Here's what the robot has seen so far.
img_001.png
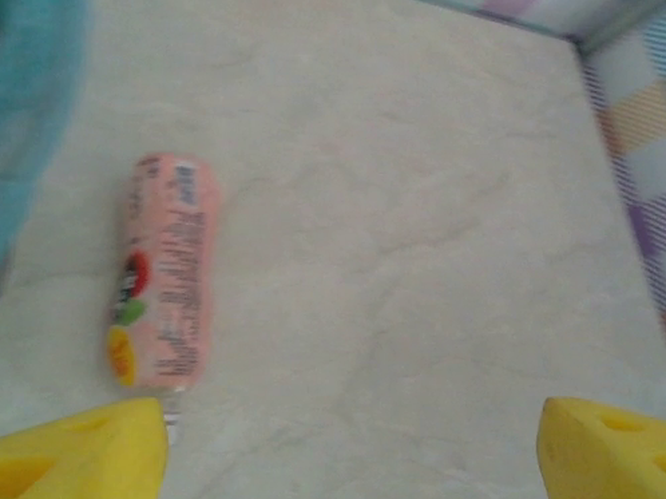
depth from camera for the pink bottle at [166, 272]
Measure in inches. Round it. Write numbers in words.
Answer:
fourteen inches
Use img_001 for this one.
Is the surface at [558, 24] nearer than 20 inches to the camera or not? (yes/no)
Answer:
no
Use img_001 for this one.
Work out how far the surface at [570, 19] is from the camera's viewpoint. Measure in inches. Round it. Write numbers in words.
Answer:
thirty-three inches
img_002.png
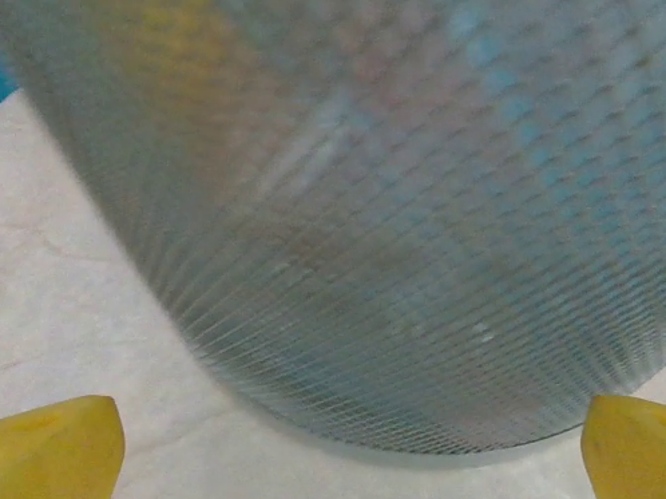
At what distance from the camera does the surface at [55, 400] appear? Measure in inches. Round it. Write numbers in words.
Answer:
seven inches
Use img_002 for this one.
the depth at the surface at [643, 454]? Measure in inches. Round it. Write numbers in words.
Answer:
three inches
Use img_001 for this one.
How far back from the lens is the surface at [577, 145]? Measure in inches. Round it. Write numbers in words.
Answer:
thirty inches
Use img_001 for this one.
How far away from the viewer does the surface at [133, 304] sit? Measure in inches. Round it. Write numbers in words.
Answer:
fourteen inches
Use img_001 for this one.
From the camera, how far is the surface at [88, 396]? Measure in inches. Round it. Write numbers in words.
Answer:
fifteen inches
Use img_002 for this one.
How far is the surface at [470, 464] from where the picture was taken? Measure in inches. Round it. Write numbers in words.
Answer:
six inches
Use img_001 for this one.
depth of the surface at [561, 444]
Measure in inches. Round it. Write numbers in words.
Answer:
three inches
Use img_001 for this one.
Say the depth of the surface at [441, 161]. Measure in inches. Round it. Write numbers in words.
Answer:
twenty-four inches
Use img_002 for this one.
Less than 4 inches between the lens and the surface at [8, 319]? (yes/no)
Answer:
no
